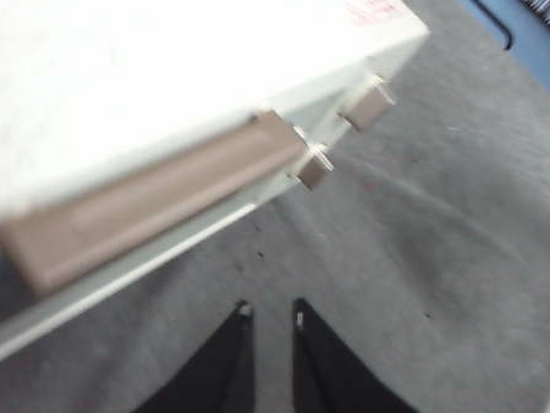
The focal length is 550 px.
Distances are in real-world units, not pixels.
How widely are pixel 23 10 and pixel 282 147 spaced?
11.3cm

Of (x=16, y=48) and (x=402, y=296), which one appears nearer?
(x=16, y=48)

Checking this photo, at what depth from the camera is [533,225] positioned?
0.633 metres

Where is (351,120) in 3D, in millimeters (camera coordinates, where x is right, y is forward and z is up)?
(50, 358, 56)

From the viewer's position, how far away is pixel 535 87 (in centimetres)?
82.3

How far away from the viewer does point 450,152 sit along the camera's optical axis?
2.088 feet

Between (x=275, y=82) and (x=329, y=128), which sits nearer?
(x=275, y=82)

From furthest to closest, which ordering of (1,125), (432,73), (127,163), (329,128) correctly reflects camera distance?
(432,73)
(329,128)
(127,163)
(1,125)

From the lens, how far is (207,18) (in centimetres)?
24.5

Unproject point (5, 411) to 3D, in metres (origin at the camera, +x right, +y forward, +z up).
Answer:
(-0.148, 0.312, -0.113)

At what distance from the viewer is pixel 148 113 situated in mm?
204

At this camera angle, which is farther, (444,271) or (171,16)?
(444,271)

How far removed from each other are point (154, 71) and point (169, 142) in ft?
0.098

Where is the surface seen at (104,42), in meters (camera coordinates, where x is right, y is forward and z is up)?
(-0.065, 0.211, 0.063)

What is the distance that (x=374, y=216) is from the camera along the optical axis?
524 mm

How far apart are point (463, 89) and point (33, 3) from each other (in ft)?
2.049

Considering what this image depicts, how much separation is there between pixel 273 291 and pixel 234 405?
0.340m

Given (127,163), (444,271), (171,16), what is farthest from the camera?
(444,271)

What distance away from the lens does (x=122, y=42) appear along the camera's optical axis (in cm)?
21.5

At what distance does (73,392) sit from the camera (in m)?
0.332

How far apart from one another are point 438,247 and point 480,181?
13.6 centimetres

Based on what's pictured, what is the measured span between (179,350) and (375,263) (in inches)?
7.90

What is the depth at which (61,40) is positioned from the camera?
20.2cm
